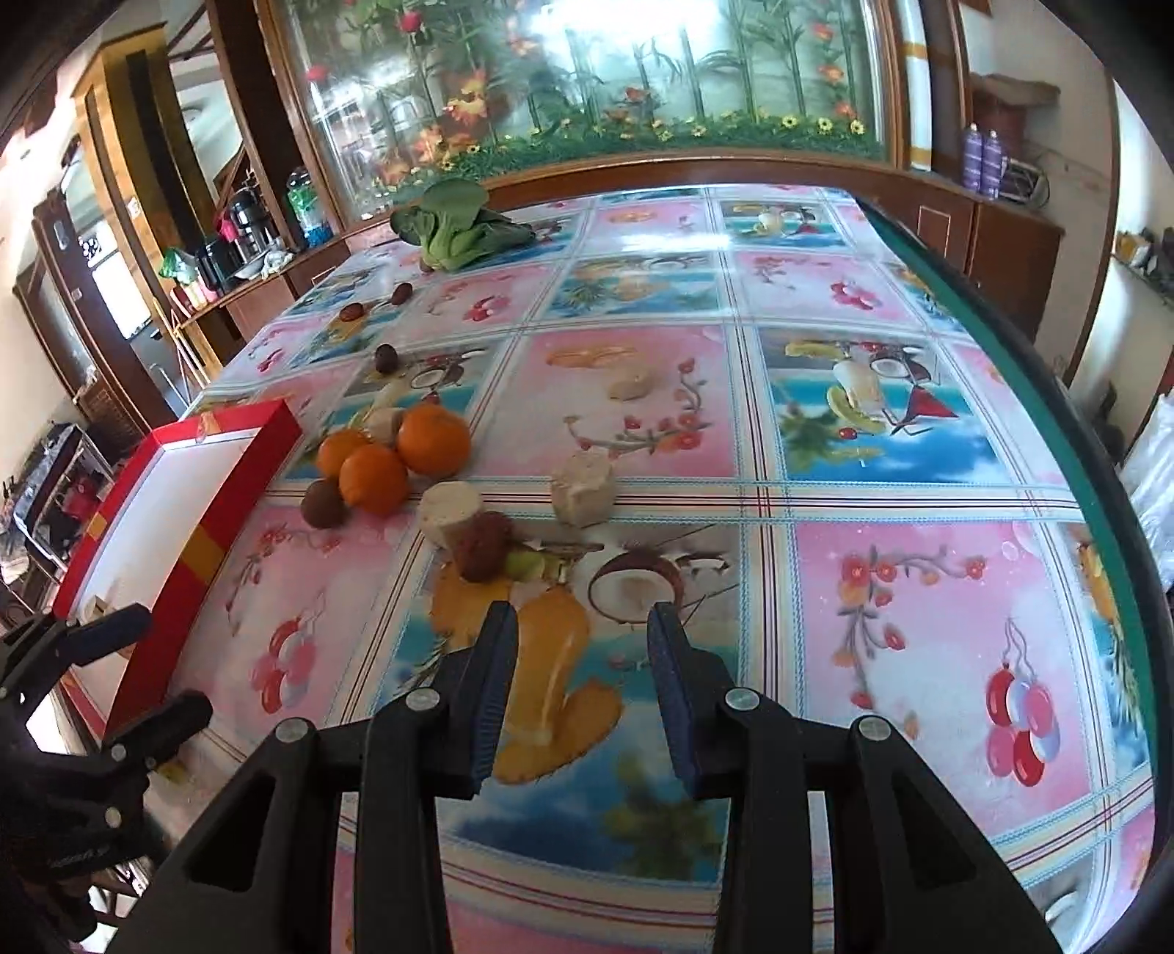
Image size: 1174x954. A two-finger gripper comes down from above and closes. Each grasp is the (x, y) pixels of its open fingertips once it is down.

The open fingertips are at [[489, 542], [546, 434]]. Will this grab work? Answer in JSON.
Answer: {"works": false, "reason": "misses"}

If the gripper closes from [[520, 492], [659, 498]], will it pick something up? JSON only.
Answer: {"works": true}

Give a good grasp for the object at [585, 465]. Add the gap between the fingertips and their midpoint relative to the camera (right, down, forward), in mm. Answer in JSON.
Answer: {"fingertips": [[526, 513], [641, 481]], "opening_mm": 48, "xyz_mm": [1, 0, 182]}

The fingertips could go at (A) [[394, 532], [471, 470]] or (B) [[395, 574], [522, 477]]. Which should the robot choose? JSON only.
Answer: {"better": "B", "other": "slips"}

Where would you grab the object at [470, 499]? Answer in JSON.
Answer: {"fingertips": [[466, 597], [486, 483]]}

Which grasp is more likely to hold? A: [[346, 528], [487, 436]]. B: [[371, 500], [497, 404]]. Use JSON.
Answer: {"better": "A", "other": "finger_hits_object"}

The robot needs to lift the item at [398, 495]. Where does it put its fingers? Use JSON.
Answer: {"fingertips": [[343, 530], [477, 423]]}

